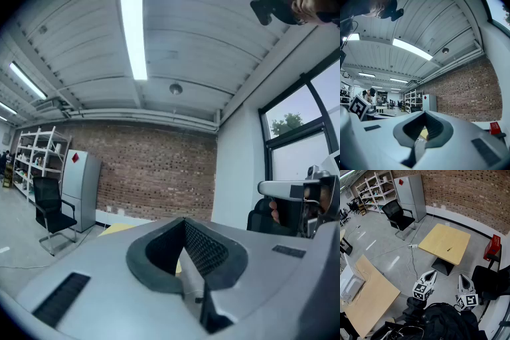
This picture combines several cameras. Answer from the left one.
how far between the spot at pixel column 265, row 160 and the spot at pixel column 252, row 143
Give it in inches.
Approx. 12.6 in
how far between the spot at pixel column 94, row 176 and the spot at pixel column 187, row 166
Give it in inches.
Approx. 77.2 in
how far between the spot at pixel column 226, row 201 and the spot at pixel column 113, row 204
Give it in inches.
Approx. 89.9 in
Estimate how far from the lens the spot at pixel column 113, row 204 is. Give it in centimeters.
Approx. 201.3 cm
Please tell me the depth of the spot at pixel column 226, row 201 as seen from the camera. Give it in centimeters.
Approx. 162.9 cm
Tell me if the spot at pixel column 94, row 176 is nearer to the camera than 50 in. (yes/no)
No
